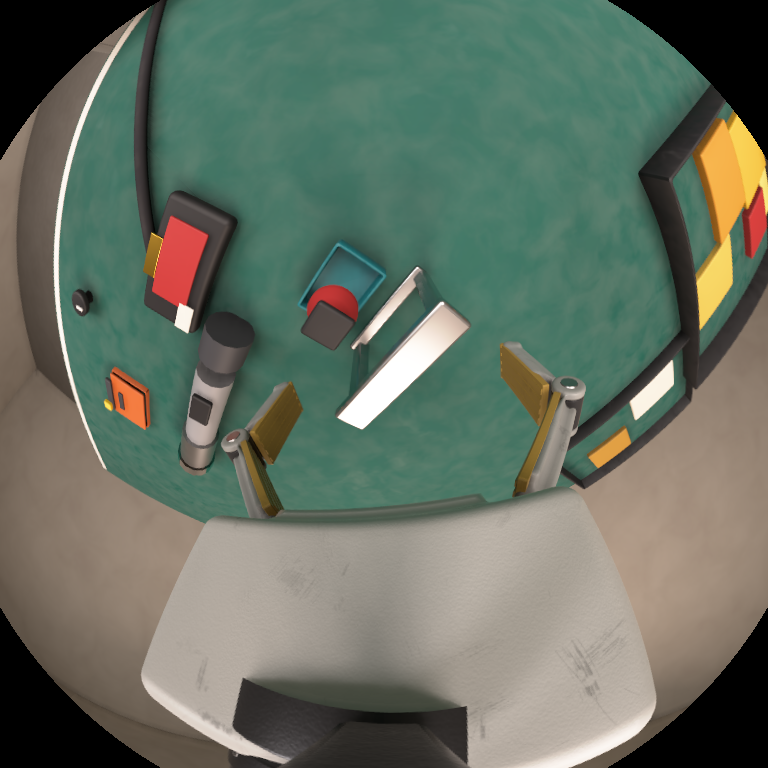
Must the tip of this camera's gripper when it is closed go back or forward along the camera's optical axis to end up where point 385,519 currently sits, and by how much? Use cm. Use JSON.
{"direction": "back", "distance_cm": 12.1}

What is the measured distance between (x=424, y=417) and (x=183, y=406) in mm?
398

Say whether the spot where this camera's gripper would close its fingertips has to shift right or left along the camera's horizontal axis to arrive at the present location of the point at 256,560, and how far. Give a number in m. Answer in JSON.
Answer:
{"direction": "left", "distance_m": 0.035}

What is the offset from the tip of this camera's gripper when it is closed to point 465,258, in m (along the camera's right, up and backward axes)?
(0.074, 0.123, -0.067)

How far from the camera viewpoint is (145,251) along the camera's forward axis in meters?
0.201

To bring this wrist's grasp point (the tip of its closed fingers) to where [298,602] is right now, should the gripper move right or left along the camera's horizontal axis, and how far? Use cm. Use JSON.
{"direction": "left", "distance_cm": 2.3}

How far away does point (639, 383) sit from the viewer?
33.7cm

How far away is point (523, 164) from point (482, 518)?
0.956 feet

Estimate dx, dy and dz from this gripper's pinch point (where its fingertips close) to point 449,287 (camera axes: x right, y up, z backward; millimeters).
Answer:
(61, 97, -88)

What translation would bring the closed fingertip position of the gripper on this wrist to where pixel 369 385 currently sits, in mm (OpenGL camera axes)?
(-18, -4, -27)

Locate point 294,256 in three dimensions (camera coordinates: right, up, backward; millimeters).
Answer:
(-88, 126, -234)

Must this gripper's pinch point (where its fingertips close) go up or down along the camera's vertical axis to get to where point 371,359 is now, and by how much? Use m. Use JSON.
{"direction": "up", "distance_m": 0.026}

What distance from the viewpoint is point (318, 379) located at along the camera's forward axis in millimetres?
335

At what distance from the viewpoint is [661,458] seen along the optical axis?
46.93 inches

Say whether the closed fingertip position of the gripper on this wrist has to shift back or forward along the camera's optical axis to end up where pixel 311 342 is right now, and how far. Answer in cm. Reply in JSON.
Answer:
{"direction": "forward", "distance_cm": 12.7}

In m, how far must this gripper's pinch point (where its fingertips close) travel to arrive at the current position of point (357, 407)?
0.055

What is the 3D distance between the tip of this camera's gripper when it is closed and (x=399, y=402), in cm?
19.4

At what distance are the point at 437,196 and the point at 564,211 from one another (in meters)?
0.142

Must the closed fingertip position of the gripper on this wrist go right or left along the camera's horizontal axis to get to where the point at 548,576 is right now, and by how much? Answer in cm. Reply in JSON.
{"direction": "right", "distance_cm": 1.9}

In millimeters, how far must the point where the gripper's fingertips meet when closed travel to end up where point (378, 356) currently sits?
146
